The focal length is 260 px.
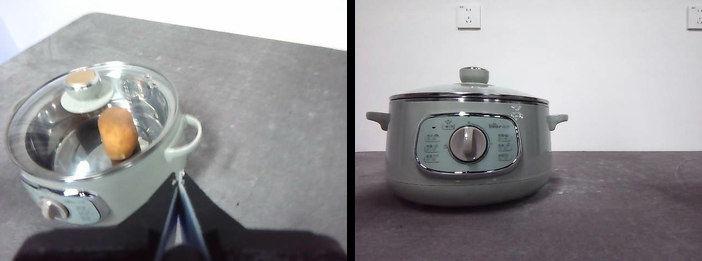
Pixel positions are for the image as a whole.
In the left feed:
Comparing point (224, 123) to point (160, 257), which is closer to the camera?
point (160, 257)

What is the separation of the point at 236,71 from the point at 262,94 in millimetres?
109

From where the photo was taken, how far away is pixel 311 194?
39.3cm

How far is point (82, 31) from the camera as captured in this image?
888mm

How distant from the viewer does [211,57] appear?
27.35 inches

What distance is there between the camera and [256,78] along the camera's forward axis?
611mm

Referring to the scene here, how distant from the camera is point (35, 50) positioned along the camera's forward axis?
81.7 centimetres

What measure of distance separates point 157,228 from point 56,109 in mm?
395

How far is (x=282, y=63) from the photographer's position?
0.64 metres

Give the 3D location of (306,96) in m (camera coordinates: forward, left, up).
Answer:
(0.548, -0.288, 0.074)

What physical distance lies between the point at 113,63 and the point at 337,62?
21.28 inches

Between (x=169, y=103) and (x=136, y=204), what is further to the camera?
(x=169, y=103)

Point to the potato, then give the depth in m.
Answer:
(118, 132), 0.378 m

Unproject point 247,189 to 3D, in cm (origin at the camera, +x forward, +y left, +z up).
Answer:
(41.2, -11.9, -9.5)

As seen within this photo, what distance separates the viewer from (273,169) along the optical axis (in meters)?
0.43

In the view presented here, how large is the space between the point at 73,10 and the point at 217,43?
0.65 m

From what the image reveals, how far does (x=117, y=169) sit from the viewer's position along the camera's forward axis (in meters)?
0.29

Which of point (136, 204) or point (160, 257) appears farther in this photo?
point (136, 204)
